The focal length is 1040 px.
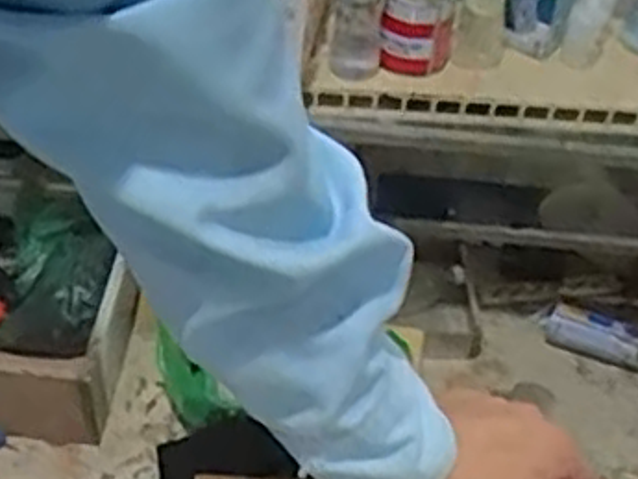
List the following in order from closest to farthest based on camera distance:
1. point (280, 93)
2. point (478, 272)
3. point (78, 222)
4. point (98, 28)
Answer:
point (98, 28), point (280, 93), point (78, 222), point (478, 272)

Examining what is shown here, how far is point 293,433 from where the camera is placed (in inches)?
17.92

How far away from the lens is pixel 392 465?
445 millimetres

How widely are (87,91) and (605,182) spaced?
152.9 cm

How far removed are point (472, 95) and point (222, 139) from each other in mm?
1024

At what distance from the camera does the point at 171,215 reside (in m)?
0.38

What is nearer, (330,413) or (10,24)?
(10,24)

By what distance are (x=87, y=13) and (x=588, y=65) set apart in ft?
3.86

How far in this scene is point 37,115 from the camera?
383mm

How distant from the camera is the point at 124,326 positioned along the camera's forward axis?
164.9 cm

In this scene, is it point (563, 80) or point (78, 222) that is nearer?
point (563, 80)

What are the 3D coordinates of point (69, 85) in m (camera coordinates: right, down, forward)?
(-0.086, -0.053, 0.363)

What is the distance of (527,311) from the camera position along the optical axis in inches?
69.52

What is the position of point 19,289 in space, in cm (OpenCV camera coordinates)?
(-47.0, 7.9, 163.1)

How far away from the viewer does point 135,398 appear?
5.130 ft

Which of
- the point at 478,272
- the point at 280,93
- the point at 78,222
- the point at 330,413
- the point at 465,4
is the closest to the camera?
the point at 280,93

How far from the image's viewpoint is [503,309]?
5.859 ft

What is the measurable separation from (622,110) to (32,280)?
0.91 metres

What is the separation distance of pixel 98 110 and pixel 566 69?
3.739 ft

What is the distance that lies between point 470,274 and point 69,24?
1.54 metres

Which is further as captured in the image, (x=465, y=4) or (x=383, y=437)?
(x=465, y=4)

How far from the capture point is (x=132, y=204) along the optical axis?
0.39 m

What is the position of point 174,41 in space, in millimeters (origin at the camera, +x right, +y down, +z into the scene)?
(-47, -65, 347)
